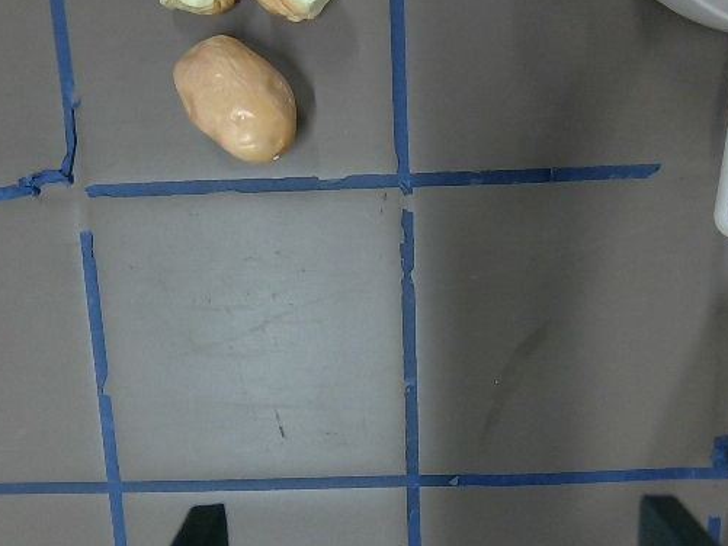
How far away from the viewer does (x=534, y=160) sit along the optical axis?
1.589 feet

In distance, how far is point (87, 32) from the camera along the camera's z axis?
481mm

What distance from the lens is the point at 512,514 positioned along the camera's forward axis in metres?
0.54

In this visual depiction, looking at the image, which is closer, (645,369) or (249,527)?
(645,369)

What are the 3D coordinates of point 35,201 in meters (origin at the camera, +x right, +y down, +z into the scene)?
(-0.244, -0.053, 0.506)

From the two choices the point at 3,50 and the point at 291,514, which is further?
the point at 291,514

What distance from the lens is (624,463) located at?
528mm

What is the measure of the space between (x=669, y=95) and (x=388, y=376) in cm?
29.0

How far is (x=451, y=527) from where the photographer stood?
1.786 ft

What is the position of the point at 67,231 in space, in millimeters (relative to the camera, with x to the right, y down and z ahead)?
(-222, -31, 510)

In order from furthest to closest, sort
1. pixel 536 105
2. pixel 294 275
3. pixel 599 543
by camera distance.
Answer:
pixel 599 543 → pixel 294 275 → pixel 536 105

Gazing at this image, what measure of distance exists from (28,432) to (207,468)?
145 millimetres

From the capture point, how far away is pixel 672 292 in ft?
1.64

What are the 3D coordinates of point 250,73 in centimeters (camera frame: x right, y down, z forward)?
(-7.2, -12.7, 43.1)

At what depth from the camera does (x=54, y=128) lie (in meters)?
0.49

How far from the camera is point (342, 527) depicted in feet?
1.80

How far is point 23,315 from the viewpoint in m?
0.52

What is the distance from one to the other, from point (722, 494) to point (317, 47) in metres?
0.47

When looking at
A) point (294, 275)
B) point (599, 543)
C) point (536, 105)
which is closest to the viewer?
point (536, 105)

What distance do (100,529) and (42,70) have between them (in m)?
0.36

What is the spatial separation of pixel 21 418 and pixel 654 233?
51.0 centimetres

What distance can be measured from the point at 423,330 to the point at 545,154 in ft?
0.52
